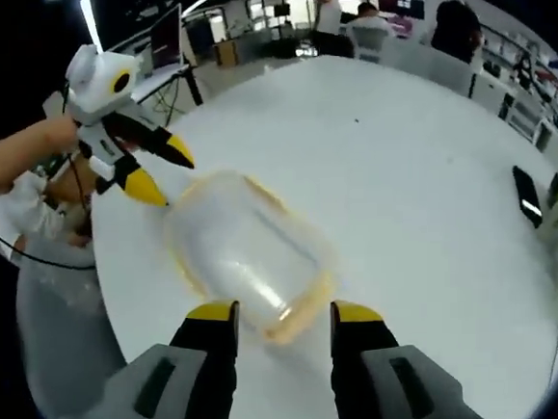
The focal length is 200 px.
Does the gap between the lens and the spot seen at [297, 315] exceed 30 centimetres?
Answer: No.
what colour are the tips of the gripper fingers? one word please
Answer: yellow
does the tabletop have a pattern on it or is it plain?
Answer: it's plain, with no real pattern on its surface.
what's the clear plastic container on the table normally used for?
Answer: holding or storing things
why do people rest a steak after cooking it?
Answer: so it keeps its juices
